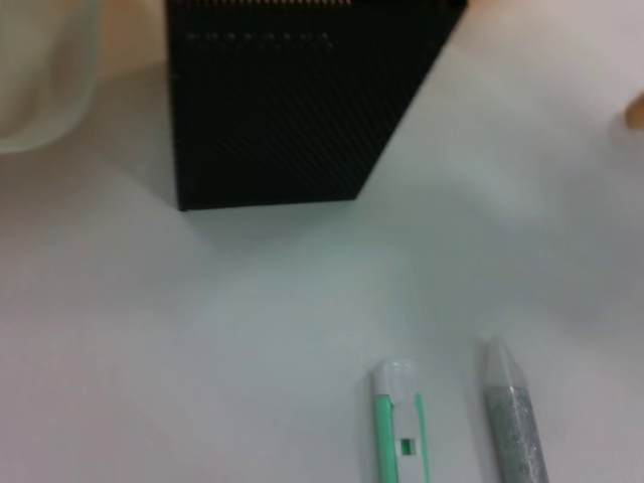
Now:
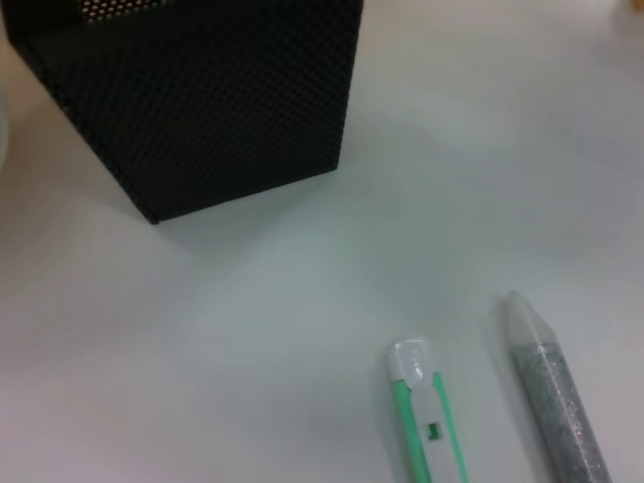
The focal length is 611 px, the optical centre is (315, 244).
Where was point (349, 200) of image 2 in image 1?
[363, 229]
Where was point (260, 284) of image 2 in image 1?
[270, 285]
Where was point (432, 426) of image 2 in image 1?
[405, 441]
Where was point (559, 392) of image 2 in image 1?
[524, 433]
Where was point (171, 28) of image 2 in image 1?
[283, 32]
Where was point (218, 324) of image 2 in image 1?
[226, 314]
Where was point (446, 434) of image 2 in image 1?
[419, 451]
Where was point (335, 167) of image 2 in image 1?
[355, 198]
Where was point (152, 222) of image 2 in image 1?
[181, 209]
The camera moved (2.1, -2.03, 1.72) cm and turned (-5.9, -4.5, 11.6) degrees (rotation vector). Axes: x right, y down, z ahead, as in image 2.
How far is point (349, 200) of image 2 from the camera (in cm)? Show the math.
Same point in image 1: (363, 229)
Lens distortion: small
With the camera's turn undone = (363, 229) rotated by (5.9, 4.5, -11.6) degrees = (402, 151)
Parallax in x = 402 - 349 = 53 px
Pixels from centre = 402 - 315 = 87 px
Depth = (focal length * move right - pixels from centre * move ahead) / parallax = (611 * 2.1 - 87 * 1.72) / 53 = (1283.1 - 149.64) / 53 = 1133.46 / 53 = 21.4 cm
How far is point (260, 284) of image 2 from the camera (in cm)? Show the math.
Same point in image 1: (270, 285)
Lens distortion: small
With the camera's turn undone = (270, 285) rotated by (5.9, 4.5, -11.6) degrees = (321, 226)
Parallax in x = 321 - 260 = 61 px
Pixels from centre = 321 - 315 = 6 px
Depth = (focal length * move right - pixels from centre * move ahead) / parallax = (611 * 2.1 - 6 * 1.72) / 61 = (1283.1 - 10.32) / 61 = 1272.78 / 61 = 20.9 cm
